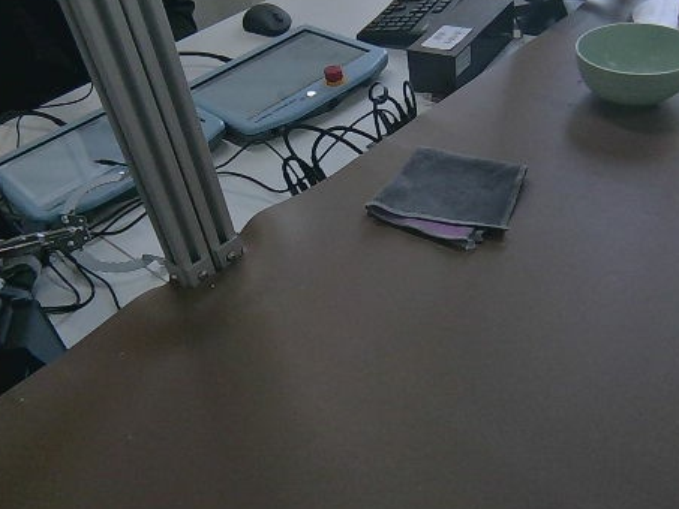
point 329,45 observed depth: 1246 millimeters
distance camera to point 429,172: 732 millimeters
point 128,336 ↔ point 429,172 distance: 342 millimeters
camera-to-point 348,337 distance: 574 millimeters
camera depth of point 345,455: 484 millimeters
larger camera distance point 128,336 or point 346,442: Point 128,336
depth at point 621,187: 689 millimeters
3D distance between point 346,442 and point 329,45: 905 millimeters
